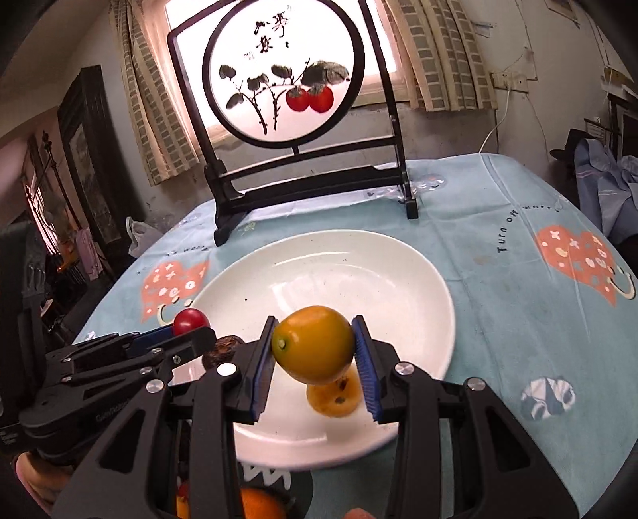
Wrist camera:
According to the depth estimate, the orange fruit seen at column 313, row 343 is 3.7 inches from the camera.
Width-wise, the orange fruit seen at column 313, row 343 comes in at 1.3 inches.
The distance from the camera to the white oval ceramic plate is 10.1 inches.
